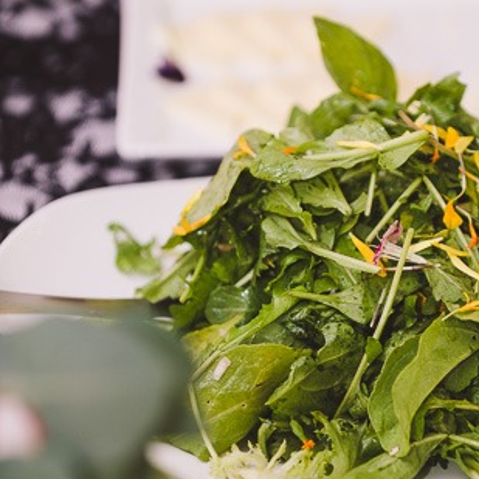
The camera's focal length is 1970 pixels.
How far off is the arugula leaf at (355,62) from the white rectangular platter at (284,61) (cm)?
12.1 cm.
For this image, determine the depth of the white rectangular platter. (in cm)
88.1 cm.
